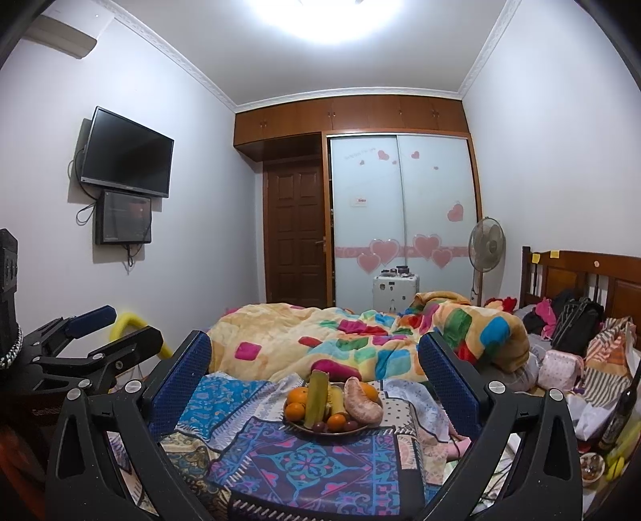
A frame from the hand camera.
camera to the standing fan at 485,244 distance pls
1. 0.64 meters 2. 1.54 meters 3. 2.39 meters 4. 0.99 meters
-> 2
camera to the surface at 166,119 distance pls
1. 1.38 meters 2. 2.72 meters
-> 1
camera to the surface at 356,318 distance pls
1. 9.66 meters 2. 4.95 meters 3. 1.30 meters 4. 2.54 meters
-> 3
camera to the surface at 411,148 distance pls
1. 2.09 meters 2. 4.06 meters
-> 1
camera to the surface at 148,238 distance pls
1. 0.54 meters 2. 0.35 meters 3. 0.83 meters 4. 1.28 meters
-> 4
